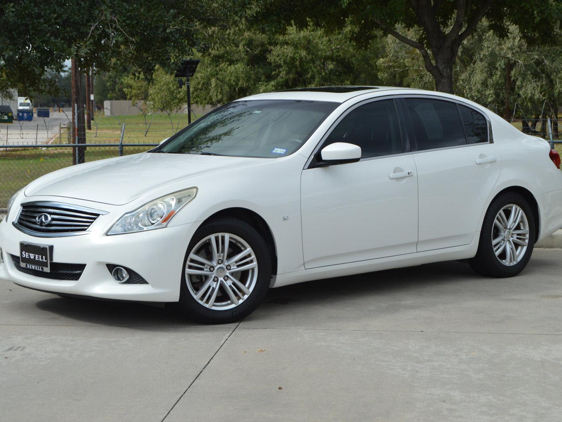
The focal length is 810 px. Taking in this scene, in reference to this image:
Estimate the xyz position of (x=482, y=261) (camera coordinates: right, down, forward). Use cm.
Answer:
(181, 45, 726)

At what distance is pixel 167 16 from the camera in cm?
1999

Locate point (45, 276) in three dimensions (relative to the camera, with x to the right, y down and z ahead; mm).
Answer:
(-1645, 455, 5630)

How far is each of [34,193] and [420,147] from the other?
10.2 feet

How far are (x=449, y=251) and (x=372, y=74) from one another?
3969cm

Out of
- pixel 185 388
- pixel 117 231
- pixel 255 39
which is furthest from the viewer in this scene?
pixel 255 39

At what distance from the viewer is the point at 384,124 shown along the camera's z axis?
6633mm

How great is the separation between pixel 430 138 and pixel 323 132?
1.15 meters

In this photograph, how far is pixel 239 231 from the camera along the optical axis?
5630mm

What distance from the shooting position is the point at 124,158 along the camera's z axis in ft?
22.4

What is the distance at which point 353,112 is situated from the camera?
256 inches

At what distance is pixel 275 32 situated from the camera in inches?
807

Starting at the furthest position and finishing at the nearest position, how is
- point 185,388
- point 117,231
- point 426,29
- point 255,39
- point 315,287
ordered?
point 255,39
point 426,29
point 315,287
point 117,231
point 185,388

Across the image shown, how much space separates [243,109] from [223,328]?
85.8 inches

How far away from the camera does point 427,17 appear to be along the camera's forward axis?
59.7ft

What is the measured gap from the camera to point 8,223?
19.6 feet

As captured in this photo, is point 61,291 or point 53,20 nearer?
point 61,291

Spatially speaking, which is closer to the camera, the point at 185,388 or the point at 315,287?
the point at 185,388

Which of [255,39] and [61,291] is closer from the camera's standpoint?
[61,291]

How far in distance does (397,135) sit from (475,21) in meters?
13.1

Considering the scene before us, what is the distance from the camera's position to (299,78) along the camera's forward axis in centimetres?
4220

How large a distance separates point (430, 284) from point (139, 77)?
18500mm

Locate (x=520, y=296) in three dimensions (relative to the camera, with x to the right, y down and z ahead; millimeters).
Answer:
(1988, 706, 6737)
